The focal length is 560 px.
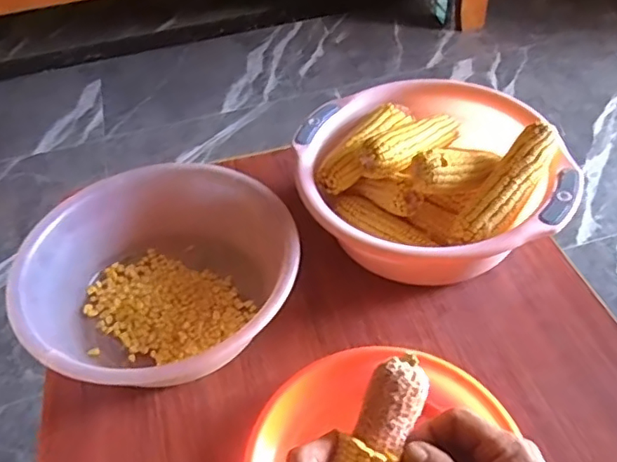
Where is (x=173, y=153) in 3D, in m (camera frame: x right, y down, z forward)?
(-0.370, -0.211, 1.538)

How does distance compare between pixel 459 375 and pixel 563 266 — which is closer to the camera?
pixel 459 375

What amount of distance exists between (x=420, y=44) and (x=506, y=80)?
1.149 feet

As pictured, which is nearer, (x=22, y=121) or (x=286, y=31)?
(x=22, y=121)

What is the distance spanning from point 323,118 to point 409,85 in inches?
5.08

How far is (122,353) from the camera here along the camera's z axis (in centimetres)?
58.9

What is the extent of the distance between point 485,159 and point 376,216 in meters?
0.138

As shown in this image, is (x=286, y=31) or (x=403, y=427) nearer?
(x=403, y=427)

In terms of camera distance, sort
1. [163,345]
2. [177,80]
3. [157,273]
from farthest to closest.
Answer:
[177,80], [157,273], [163,345]

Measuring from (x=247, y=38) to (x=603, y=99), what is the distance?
1.257m

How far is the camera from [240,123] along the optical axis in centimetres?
167.1

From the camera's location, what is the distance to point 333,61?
1.981 metres

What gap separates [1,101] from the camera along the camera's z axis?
1.808 m

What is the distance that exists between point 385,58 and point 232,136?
0.682m

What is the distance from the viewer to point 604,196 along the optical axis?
4.882 feet

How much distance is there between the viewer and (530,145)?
1.971 feet

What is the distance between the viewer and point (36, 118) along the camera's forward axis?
5.640ft

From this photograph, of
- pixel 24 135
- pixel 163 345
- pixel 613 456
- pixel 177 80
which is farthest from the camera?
pixel 177 80

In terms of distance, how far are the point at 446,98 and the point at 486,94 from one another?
0.164ft

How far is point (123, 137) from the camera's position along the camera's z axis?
63.65 inches

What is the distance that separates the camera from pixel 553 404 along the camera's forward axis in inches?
20.91

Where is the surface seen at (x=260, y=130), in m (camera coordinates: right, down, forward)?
(-0.141, -0.297, 1.666)

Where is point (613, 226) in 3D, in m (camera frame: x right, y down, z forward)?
(0.771, -0.012, 1.420)
